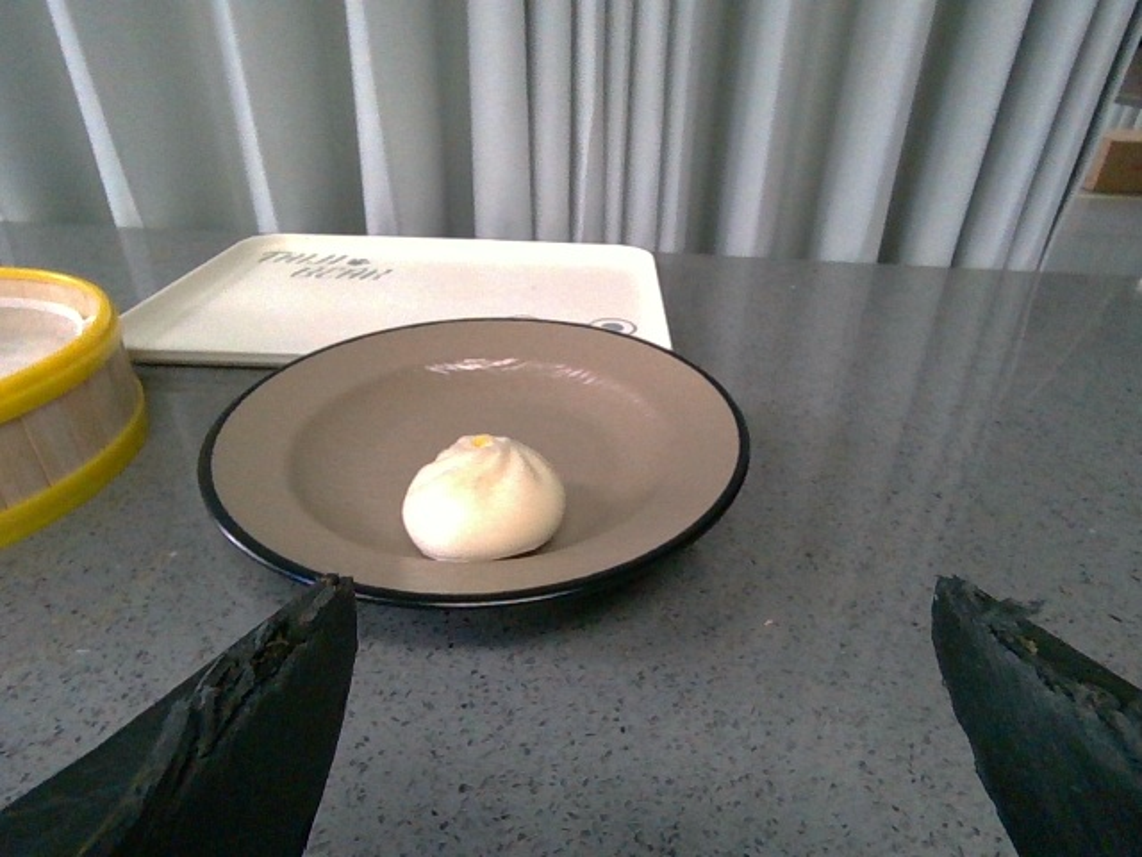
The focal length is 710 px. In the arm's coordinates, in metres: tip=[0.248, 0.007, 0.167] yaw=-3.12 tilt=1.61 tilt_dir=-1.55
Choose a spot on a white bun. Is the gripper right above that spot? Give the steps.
White bun: pixel (484, 497)
Spot straight below the gripper: below the image
Error right in the image ≈ -0.039 m
Error up in the image ≈ 0.123 m
Image right, in the arm's axes = (cos(yaw), sin(yaw)) = (cos(-3.12), sin(-3.12)) = (-1.000, -0.022)
Image up, in the arm's axes = (-sin(yaw), cos(yaw)) = (0.022, -1.000)
Move = error right × image right + error up × image up = -0.039 × (-1.000, -0.022) + 0.123 × (0.022, -1.000) = (0.042, -0.122) m
Target = tip + move = (0.248, 0.007) + (0.042, -0.122) = (0.290, -0.115) m
Length of the move = √(0.042² + (-0.122)²) = 0.129 m
Lined up (within 0.02 m)? 0.129 ≥ 0.02, so no
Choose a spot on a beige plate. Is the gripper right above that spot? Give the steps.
Beige plate: pixel (627, 429)
Spot straight below the gripper: below the image
Error right in the image ≈ 0.016 m
Error up in the image ≈ 0.231 m
Image right, in the arm's axes = (cos(yaw), sin(yaw)) = (cos(-3.12), sin(-3.12)) = (-1.000, -0.022)
Image up, in the arm's axes = (-sin(yaw), cos(yaw)) = (0.022, -1.000)
Move = error right × image right + error up × image up = 0.016 × (-1.000, -0.022) + 0.231 × (0.022, -1.000) = (-0.011, -0.231) m
Target = tip + move = (0.248, 0.007) + (-0.011, -0.231) = (0.237, -0.224) m
Length of the move = √((-0.011)² + (-0.231)²) = 0.231 m
Lined up (within 0.02 m)? 0.231 ≥ 0.02, so no
